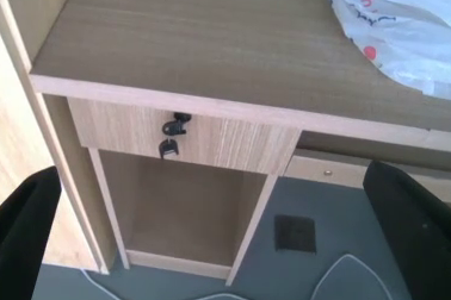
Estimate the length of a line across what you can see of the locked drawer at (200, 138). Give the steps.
Physical size ≈ 28.0 cm
Edge pixels: (76, 121), (291, 152)
Size in the image = √((291 − 76)² + (152 − 121)²) = 217 px
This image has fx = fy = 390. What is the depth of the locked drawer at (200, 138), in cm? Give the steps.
Depth = focal length × physical size ÷ size in the image = 390 × 28.0 ÷ 217 = 50.3 cm
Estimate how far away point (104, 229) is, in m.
0.850
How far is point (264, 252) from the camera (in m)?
1.082
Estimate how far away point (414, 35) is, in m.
0.412
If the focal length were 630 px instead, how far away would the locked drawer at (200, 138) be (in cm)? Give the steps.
Depth = focal length × physical size ÷ size in the image = 630 × 28.0 ÷ 217 = 81.3 cm
